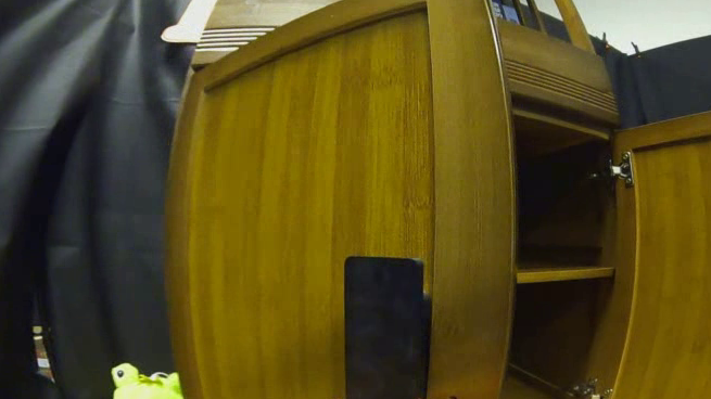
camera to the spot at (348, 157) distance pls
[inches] 7 in.
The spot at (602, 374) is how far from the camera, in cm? 32 cm.
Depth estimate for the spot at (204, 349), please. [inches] 9 in.
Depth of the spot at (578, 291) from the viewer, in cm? 42 cm.
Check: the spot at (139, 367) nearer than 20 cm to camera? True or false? False.
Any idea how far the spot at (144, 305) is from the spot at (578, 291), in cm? 71 cm.
